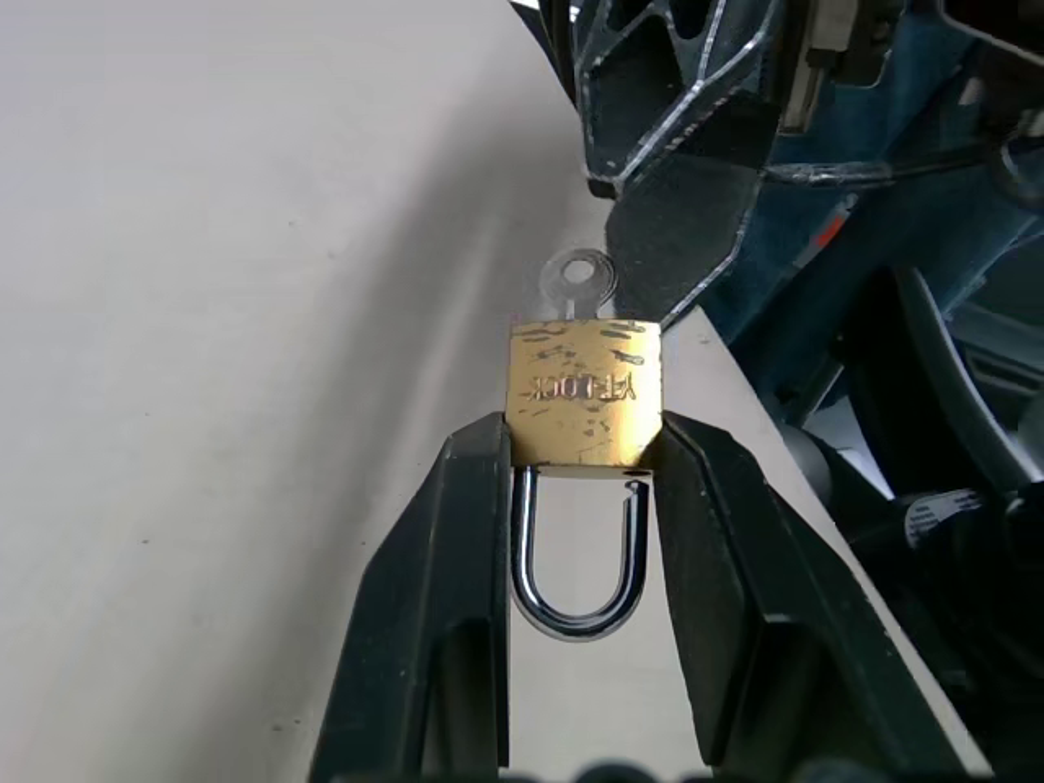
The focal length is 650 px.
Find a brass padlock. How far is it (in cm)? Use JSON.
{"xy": [581, 400], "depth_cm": 9.2}
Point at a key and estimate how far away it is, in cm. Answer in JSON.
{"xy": [575, 286], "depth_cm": 10.6}
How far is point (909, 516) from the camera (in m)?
0.328
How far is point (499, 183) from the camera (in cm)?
28.7
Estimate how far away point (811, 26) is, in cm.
11.1
